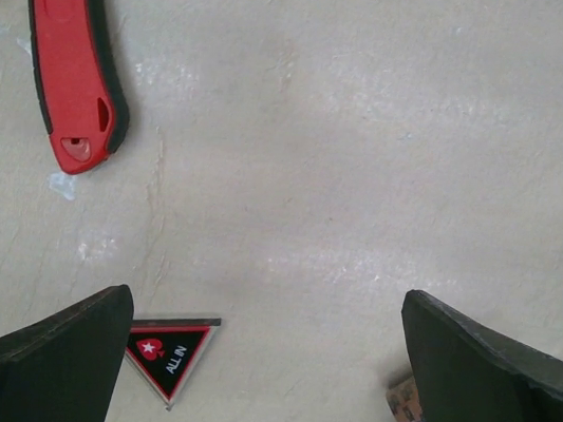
- Give me the depth of the red knife near (73, 73).
- ~21.9 cm
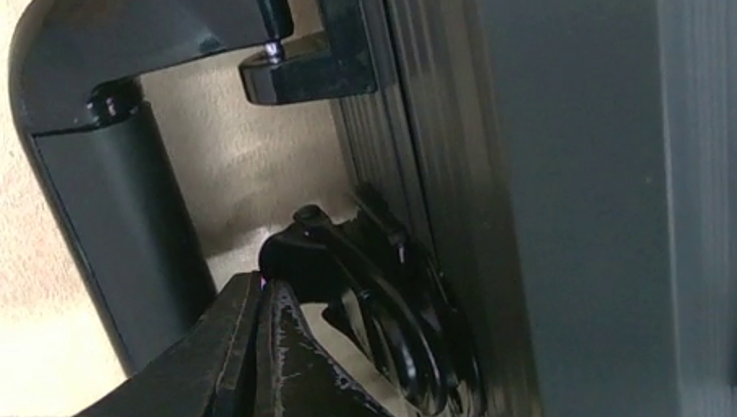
- Give me the depth of point (664, 75).
- ~6.5 cm
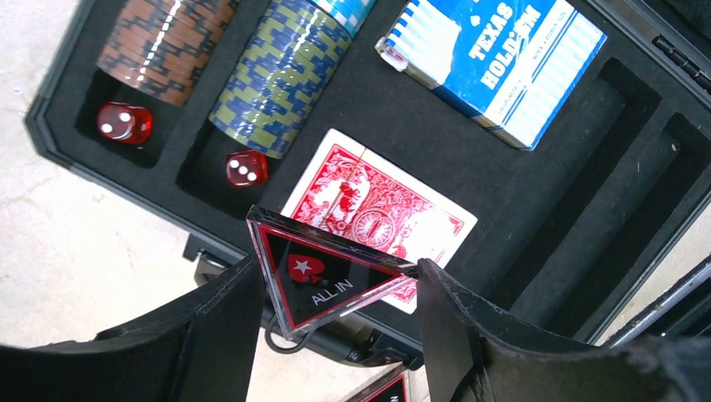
- Give me the depth of the blue card deck near (495, 54).
- ~16.9 cm
